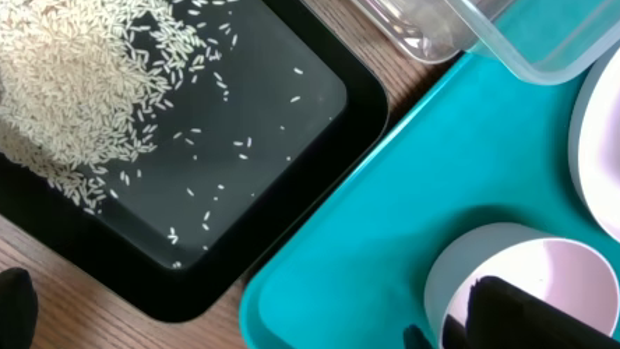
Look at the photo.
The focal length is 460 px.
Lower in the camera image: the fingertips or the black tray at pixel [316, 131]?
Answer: The fingertips.
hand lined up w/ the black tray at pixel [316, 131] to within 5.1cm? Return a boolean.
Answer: False
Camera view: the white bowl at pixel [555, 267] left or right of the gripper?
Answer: Right.
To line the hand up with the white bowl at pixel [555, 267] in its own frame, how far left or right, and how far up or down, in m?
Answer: Right by 0.208m, down by 0.147m.
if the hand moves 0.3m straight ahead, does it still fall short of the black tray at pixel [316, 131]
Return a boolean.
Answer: False
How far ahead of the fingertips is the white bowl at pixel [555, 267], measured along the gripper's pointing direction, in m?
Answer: 0.168m.
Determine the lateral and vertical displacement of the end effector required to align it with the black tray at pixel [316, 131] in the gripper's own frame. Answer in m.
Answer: Right by 0.039m, down by 0.052m.
